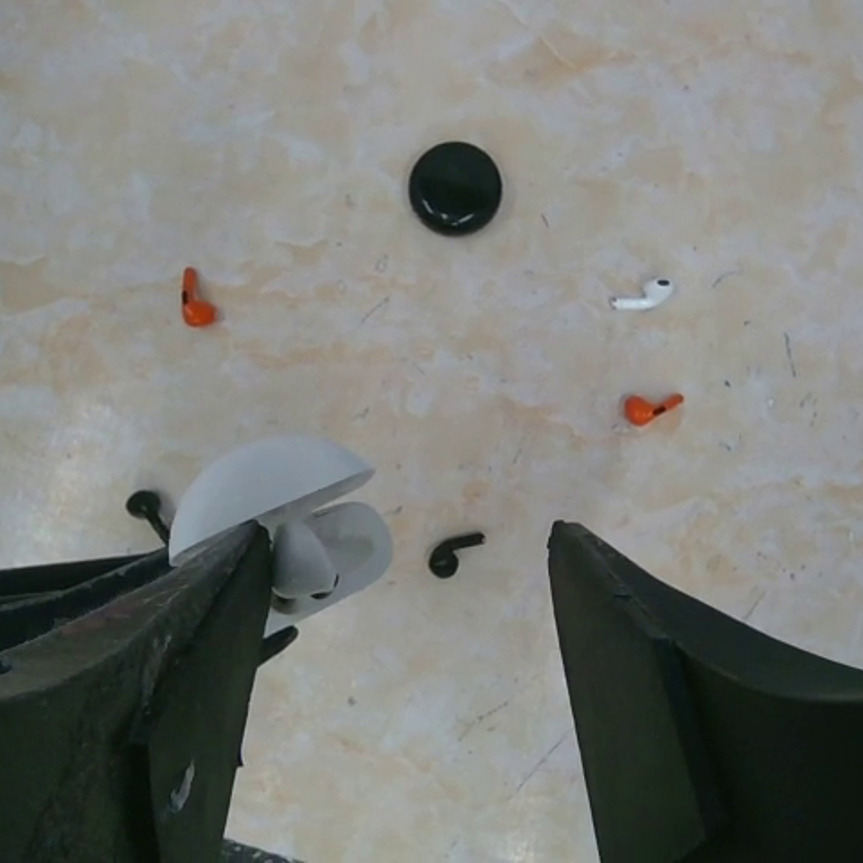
### Straight-line distance, gripper fingertips to the white earbud at [293, 556]? In centimetres, please. Return JSON.
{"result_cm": 2.6}

### Along the tool's pointing axis, how far past the tip is the black puck at [455, 189]? In centimetres, please. Return JSON.
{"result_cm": 24.9}

### Looking at the image, does the case at [329, 542] sit to the right of the end effector? Return JSON.
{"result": false}

### How far laterally do the gripper fingers have to travel to be aligned with the black puck at [455, 189]? In centimetres, please. Return JSON. Count left as positive.
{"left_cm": -1.6}

